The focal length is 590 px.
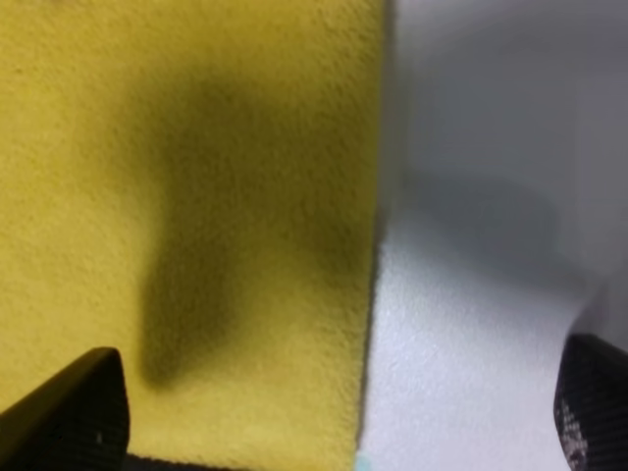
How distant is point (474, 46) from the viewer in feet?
0.323

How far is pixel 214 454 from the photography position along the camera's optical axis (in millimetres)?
129

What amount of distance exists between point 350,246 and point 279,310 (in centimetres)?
2.0

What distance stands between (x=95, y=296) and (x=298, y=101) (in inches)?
2.33

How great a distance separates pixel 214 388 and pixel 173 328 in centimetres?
1.5

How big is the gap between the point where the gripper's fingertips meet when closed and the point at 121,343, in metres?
0.046

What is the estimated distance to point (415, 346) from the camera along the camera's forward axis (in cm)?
11.5

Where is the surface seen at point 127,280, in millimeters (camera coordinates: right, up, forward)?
(-39, -9, 121)

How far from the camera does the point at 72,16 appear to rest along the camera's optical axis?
0.354 feet

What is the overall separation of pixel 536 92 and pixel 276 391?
74 millimetres

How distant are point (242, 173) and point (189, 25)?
0.027 meters

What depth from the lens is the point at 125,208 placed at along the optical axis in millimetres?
117

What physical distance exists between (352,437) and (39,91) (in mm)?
91

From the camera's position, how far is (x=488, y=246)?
107 millimetres

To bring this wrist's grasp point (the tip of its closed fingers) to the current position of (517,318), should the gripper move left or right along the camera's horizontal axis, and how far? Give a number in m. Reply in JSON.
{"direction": "right", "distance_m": 0.033}

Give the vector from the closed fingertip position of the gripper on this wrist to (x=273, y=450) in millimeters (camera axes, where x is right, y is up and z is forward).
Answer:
(-13, -14, 2)

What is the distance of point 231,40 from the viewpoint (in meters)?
0.104

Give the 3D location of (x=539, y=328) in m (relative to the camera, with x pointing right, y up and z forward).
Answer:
(0.040, -0.016, 0.109)

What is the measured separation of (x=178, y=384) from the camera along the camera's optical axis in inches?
4.94

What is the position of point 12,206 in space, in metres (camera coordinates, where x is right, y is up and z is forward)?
(-0.062, 0.006, 0.121)

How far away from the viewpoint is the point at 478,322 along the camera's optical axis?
0.111 meters
